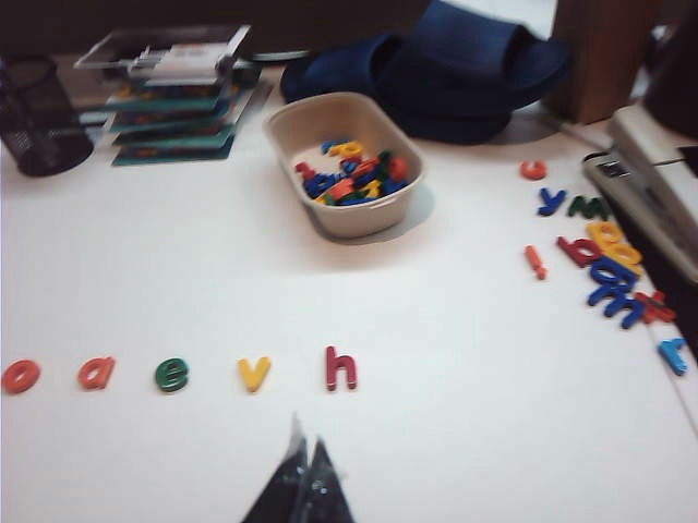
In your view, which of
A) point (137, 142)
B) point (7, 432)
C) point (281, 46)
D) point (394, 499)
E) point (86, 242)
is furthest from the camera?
point (281, 46)

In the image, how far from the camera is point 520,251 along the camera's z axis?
40.1 centimetres

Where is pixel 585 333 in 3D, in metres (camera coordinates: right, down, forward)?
(0.157, 0.051, 0.341)

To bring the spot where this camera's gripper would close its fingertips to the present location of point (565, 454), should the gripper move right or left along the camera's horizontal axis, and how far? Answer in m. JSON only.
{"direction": "right", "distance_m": 0.129}

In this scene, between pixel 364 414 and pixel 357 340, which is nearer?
pixel 364 414

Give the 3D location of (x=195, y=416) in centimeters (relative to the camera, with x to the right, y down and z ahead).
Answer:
(-10.3, 10.1, 32.2)

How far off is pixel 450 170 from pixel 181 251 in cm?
26.4

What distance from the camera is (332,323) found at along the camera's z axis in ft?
1.20

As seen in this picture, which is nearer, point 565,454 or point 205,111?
point 565,454

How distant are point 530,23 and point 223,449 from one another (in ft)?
2.29

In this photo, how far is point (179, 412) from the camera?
1.065ft

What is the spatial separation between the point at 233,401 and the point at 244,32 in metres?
0.42

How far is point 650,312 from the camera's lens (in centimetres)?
34.5

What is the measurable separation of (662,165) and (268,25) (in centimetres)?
50.5

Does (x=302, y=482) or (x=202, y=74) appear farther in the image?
(x=202, y=74)

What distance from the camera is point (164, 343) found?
0.36 metres

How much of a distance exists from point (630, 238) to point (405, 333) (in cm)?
20.4

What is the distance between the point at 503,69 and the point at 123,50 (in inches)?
16.99

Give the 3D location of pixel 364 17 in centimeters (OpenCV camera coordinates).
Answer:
(1.3, -31.8, 65.5)

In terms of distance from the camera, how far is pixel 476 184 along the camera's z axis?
46.7 centimetres

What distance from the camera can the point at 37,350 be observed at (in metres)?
0.37

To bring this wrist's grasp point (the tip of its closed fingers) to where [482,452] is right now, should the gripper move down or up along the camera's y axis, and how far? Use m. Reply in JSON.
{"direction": "down", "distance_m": 0.075}

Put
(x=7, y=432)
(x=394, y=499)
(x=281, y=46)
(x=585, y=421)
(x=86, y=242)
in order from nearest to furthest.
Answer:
(x=394, y=499), (x=585, y=421), (x=7, y=432), (x=86, y=242), (x=281, y=46)

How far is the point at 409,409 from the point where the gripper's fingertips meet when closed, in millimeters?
228

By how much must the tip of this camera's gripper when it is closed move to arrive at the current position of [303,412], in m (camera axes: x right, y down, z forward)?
(-0.024, 0.060, 0.222)

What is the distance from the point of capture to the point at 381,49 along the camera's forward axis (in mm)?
538

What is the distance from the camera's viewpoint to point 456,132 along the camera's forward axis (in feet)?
1.67
